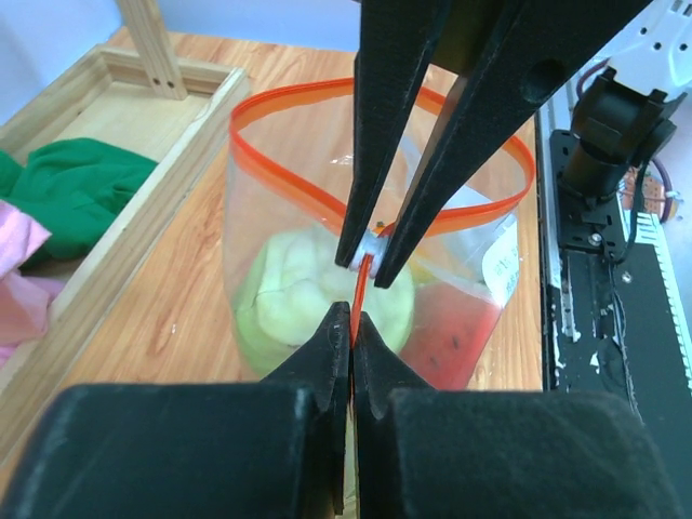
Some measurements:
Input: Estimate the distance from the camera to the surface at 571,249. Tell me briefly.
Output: Looks like 0.465 m.
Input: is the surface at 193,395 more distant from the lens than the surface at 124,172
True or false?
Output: false
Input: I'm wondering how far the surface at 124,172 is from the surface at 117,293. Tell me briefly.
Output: Looks like 0.138 m.
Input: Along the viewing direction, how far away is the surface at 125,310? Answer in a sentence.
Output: The camera is 0.422 m from the surface at 125,310.
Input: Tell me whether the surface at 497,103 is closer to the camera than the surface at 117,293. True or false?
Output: true
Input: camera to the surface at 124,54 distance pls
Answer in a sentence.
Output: The camera is 0.594 m from the surface at 124,54.
